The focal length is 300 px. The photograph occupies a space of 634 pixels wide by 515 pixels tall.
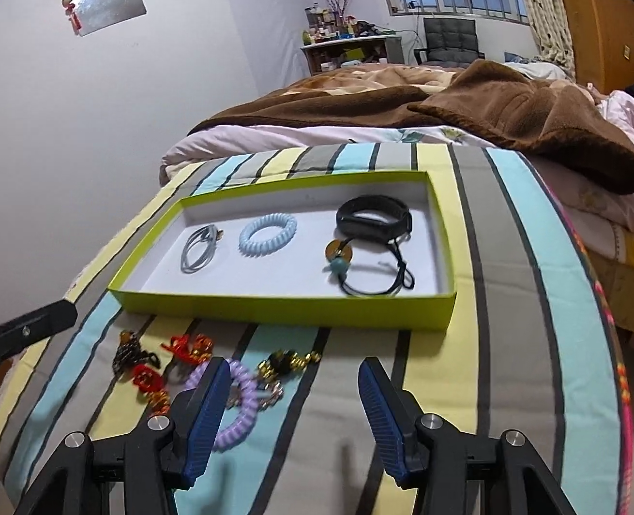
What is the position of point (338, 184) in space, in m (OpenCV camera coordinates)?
(0.021, -0.070, 0.282)

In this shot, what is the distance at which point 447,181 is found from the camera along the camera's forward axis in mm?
299

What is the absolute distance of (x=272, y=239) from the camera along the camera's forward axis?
256mm

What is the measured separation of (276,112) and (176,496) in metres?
0.800

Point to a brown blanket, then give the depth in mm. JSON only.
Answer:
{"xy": [488, 106], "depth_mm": 507}

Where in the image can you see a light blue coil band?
[268, 234]

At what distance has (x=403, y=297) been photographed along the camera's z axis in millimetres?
155

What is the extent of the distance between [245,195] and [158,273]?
0.406ft

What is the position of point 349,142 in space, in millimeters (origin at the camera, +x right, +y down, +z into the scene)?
(65, -225, 550)

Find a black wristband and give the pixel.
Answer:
[374,218]

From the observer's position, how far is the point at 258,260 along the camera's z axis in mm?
251

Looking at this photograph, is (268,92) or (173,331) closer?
(173,331)

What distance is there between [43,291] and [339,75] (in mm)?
1586

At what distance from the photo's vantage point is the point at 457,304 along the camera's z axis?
0.181 m

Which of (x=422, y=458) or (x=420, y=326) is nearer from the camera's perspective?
(x=422, y=458)

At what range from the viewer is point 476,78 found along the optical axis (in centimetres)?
56.4

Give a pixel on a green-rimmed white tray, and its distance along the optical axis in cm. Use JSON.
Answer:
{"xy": [285, 306], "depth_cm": 17.8}

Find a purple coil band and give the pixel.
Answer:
(241,413)

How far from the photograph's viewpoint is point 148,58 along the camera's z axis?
3.465 feet

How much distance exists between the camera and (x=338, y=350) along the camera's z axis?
174 millimetres

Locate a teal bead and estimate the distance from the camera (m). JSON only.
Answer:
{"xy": [339, 266], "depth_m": 0.213}

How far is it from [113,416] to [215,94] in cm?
176.3

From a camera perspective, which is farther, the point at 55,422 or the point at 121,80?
the point at 121,80
